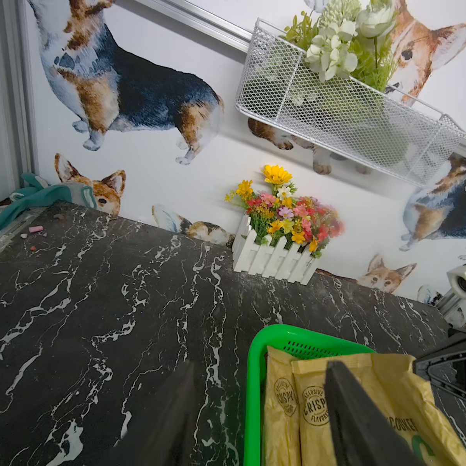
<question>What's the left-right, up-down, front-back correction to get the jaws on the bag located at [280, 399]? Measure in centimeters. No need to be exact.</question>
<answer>right by 2 cm, down by 25 cm, forward by 15 cm</answer>
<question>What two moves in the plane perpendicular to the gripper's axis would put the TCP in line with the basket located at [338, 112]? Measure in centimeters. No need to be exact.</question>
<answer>right by 12 cm, up by 5 cm</answer>
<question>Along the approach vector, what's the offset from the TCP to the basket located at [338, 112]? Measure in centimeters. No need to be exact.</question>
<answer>approx. 39 cm</answer>
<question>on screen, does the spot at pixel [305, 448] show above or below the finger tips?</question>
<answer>below</answer>
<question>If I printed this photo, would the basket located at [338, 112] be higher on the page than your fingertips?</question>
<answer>yes</answer>
